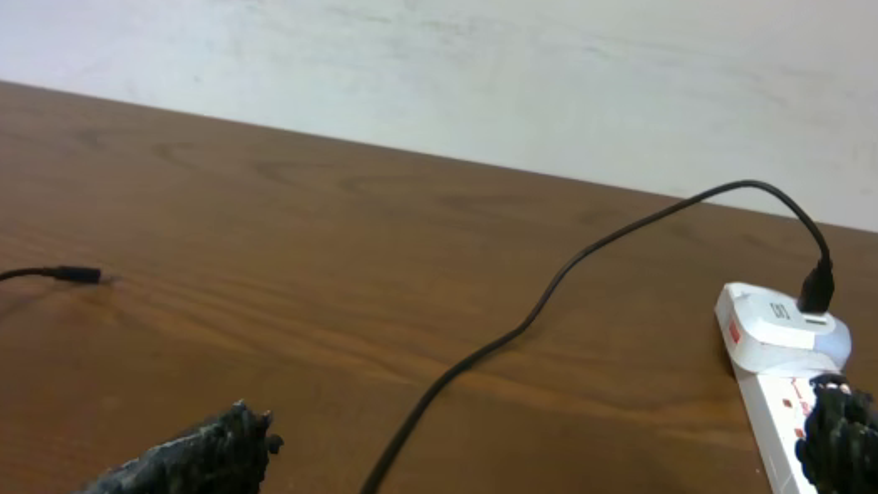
Q: How much more forward travel do the fingers need to be level with the white plug at [786, 345] in millimeters?
A: 194 millimeters
Q: What's the sideways correction so the jaws line up with the white plug at [786, 345] in millimeters?
A: 154 millimeters right
